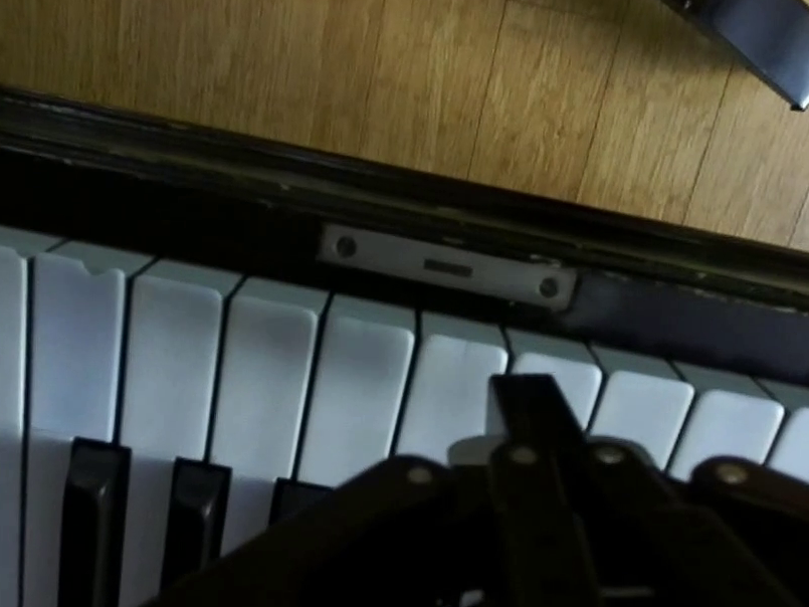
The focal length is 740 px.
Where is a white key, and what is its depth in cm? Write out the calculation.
Location: (367, 339)
Edges: (314, 386), (400, 404)
Apparent span = √((400 - 314)² + (404 - 386)²) = 88 px
Real span ≈ 2.2 cm
Distance from the camera = focal length · real span / apparent span = 740 · 2.2 / 88 = 18.5 cm
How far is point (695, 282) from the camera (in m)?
0.197
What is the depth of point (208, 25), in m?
0.828
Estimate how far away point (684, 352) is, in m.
0.200
